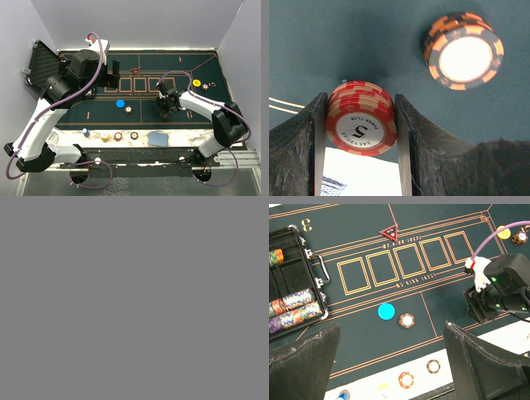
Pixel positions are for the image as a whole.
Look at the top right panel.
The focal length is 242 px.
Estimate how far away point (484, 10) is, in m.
0.137
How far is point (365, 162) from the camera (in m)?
0.218
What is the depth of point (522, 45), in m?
0.147
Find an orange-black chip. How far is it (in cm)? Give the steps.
Pixel: (463, 51)
Opposite edges: (449, 14), (477, 86)
Size in the image = sqrt((477 - 449)^2 + (86 - 14)^2) = 77 px
Physical size ≈ 4.4 cm
Distance from the camera = focal length * physical size / size in the image = 242 * 4.4 / 77 = 13.8 cm
